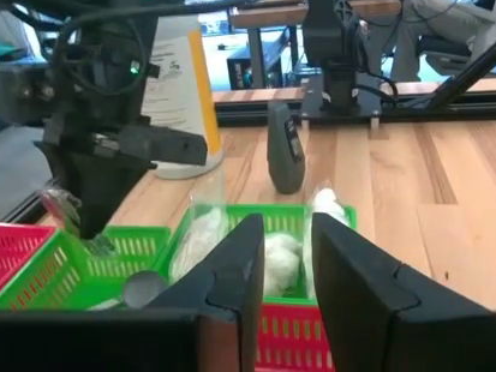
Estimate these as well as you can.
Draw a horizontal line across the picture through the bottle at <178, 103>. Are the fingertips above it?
No
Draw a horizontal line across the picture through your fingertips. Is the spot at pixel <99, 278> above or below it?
Below
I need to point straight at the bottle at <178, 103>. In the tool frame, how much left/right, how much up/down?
Left: 110 mm, then down: 44 mm
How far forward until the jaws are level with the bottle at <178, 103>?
382 mm
